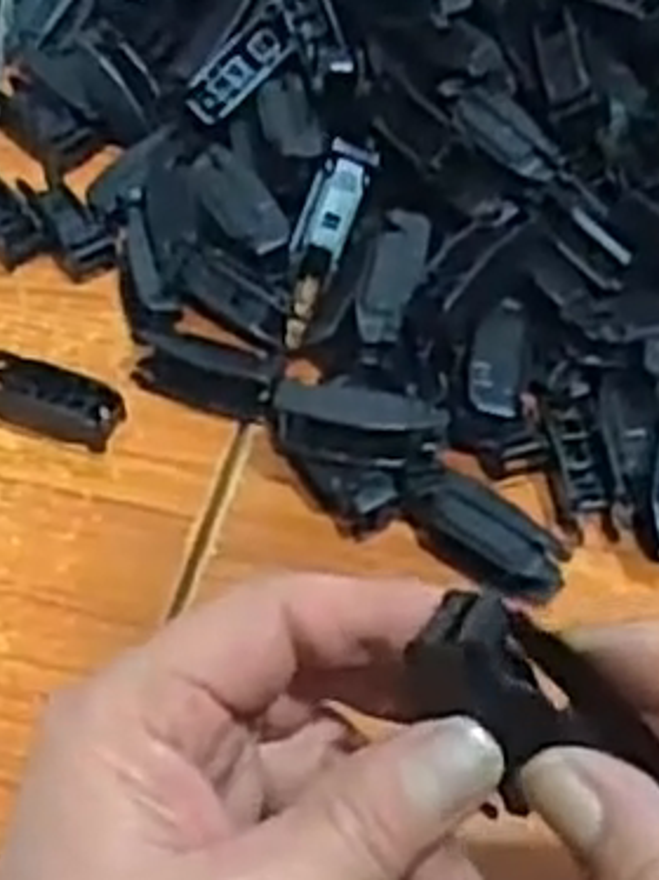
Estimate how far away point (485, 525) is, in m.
0.422
